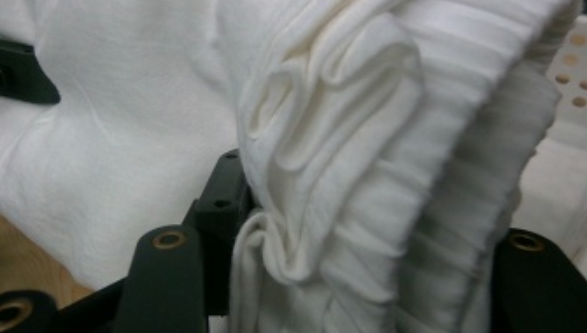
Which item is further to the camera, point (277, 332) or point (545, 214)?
point (545, 214)

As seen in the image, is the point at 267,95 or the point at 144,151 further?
the point at 144,151

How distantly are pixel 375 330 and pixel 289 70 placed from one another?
4.5 cm

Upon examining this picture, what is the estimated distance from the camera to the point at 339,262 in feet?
0.207

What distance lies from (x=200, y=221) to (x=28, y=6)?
5.16 inches

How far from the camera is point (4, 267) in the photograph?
33.0 centimetres

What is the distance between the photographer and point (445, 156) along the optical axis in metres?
0.056

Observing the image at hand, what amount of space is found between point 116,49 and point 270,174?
7.8 centimetres

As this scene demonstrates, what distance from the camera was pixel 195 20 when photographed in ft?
0.330

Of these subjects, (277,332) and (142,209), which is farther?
(142,209)

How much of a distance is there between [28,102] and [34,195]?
4.5cm

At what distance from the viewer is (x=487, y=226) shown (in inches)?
2.55

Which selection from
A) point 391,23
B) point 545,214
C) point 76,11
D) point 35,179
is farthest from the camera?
point 545,214

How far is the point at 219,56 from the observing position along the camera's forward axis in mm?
100

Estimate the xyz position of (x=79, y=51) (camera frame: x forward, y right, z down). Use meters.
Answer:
(0.122, -0.070, -0.037)

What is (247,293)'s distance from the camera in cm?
7.4

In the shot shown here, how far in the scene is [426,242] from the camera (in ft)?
0.212

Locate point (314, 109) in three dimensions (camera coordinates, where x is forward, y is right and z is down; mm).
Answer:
(64, 3, -10)

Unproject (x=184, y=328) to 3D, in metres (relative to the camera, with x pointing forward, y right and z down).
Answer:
(0.051, -0.015, 0.022)

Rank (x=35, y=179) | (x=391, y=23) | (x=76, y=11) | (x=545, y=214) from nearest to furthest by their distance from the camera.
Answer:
(x=391, y=23)
(x=76, y=11)
(x=35, y=179)
(x=545, y=214)

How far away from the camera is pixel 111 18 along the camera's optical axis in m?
0.111

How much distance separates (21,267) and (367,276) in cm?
36.9
